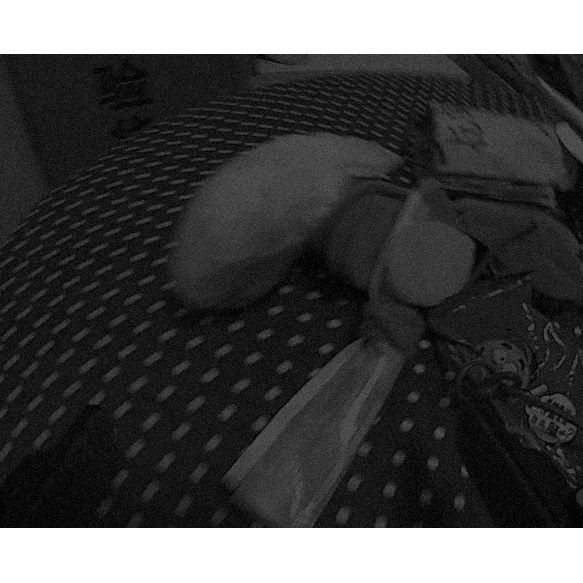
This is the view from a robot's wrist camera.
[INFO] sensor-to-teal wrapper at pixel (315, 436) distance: 5.2 inches.
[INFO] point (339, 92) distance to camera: 11.9 inches.
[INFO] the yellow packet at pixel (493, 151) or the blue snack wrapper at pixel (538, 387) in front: The blue snack wrapper.
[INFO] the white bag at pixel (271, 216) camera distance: 5.7 inches.
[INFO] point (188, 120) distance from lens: 10.9 inches.
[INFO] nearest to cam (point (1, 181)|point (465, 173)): Point (465, 173).
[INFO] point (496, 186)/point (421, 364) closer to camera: Point (421, 364).
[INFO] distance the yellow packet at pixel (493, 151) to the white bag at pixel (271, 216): 5.1 inches.
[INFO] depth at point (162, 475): 5.0 inches.
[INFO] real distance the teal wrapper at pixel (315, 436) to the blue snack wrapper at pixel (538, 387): 3.2 inches.
